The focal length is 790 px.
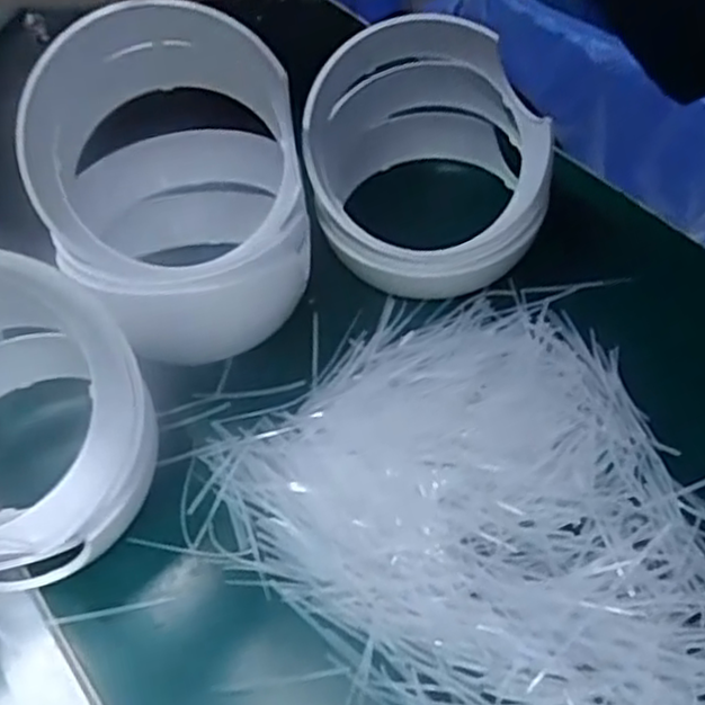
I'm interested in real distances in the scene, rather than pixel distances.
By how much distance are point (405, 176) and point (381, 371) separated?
0.459ft

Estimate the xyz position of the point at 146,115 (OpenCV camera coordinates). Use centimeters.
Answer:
(-10.3, -11.9, 39.4)

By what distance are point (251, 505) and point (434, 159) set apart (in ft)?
0.749

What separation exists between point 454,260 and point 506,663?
0.182 m

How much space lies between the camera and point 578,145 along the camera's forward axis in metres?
0.825

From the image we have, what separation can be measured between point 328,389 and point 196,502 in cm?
7.9

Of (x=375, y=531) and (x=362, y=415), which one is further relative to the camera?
(x=362, y=415)

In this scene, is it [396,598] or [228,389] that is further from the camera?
[228,389]

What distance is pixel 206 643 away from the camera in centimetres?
31.2

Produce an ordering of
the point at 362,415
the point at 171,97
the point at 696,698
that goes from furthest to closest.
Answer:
the point at 171,97, the point at 362,415, the point at 696,698

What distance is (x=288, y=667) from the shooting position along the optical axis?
304 mm

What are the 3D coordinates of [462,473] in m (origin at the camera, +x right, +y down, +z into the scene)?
(0.047, 0.051, 0.333)

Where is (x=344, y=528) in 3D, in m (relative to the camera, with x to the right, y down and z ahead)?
(-0.003, 0.073, 0.324)

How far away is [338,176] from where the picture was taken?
448mm

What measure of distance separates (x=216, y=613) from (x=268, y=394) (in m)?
0.103

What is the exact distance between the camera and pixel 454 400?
0.355m

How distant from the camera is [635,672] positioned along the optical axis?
286 millimetres

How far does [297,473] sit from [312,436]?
0.018 meters

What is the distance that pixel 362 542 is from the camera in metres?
0.320

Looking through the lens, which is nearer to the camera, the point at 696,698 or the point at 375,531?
the point at 696,698

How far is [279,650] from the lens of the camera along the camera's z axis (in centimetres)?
30.8

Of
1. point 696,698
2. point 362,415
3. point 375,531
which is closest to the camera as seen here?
point 696,698

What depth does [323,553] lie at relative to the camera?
32.2 centimetres
